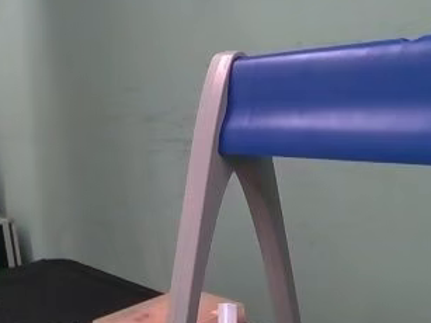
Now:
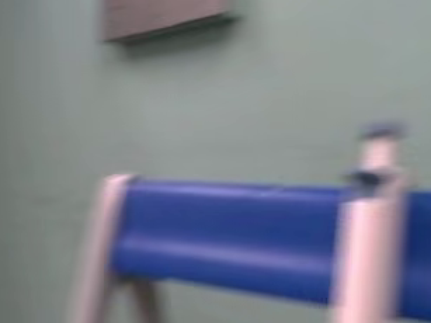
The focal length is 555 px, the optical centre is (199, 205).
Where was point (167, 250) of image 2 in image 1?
[282, 125]
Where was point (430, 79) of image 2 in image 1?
out of view
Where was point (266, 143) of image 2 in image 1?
[381, 33]
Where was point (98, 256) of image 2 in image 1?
[209, 139]
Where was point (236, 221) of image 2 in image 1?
[360, 83]
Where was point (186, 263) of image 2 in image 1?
[303, 136]
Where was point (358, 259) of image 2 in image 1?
out of view
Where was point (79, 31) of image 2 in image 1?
out of view
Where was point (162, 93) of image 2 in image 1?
out of view
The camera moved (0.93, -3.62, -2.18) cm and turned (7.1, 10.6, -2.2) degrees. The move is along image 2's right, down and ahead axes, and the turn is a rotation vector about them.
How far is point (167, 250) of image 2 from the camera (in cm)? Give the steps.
Same point in image 1: (282, 125)
Lens distortion: small
Corrected for the turn = (282, 125) rotated by (-7.1, -10.6, 2.2) degrees = (180, 196)
Disparity in y = 196 - 250 = -54 px
Pixels from centre = 196 - 205 = -9 px
Depth = (focal length * move down - pixels from centre * move ahead) / disparity = (555 * (-3.62) - (-9) * (-2.18)) / (-54) = (-2009.1 - 19.62) / (-54) = -2028.72 / (-54) = 37.6 cm
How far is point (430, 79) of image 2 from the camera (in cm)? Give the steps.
Same point in image 1: out of view, so can't triangulate
Estimated depth ≈ 63.5 cm
